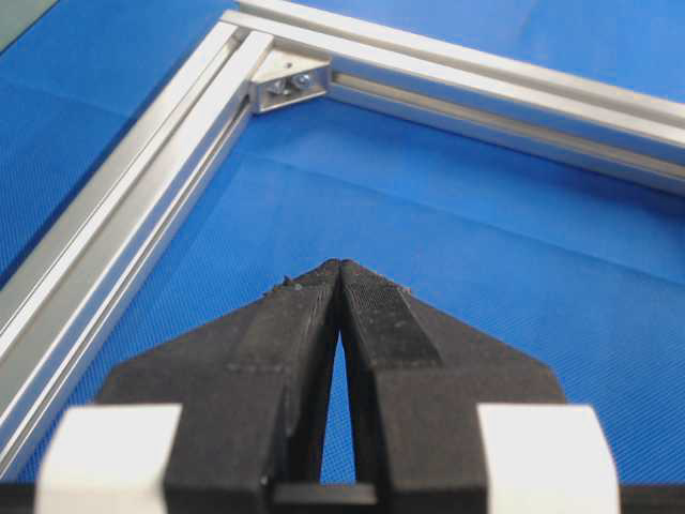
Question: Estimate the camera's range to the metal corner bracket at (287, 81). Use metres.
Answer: 0.338 m

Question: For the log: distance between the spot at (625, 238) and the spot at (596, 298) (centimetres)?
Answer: 4.0 cm

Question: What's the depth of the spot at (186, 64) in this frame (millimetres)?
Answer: 329 mm

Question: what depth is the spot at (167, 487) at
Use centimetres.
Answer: 6.2 cm

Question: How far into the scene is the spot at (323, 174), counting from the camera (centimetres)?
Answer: 31.2 cm

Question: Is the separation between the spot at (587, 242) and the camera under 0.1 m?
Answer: nope

